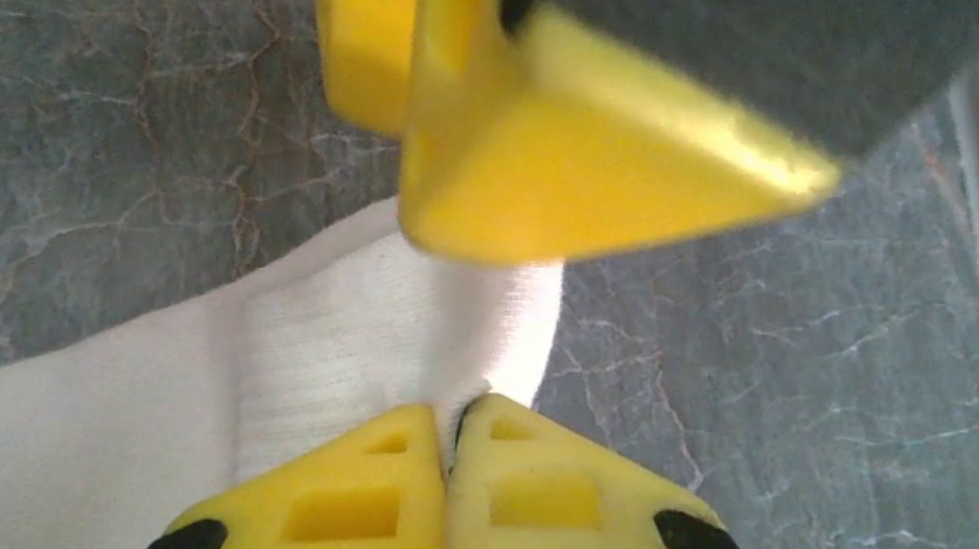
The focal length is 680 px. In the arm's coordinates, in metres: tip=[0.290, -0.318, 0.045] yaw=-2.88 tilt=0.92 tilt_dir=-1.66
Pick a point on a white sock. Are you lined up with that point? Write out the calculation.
White sock: at (320, 374)
Where the gripper would land if lowered straight down: (389, 443)
Offset right in the image ≈ -0.017 m
Offset up in the image ≈ 0.010 m
Image right, in the arm's axes = (cos(yaw), sin(yaw)) = (cos(-2.88), sin(-2.88)) = (-0.966, -0.259)
Image up, in the arm's axes = (-sin(yaw), cos(yaw)) = (0.259, -0.966)
Move = offset right · image right + offset up · image up = -0.017 · (-0.966, -0.259) + 0.010 · (0.259, -0.966) = (0.019, -0.005) m
Target = tip + move = (0.290, -0.318) + (0.019, -0.005) = (0.309, -0.323) m
Distance to move = √(0.019² + (-0.005)²) = 0.01965 m
Lined up (within 0.02 m)? 0.01965 < 0.02, so yes
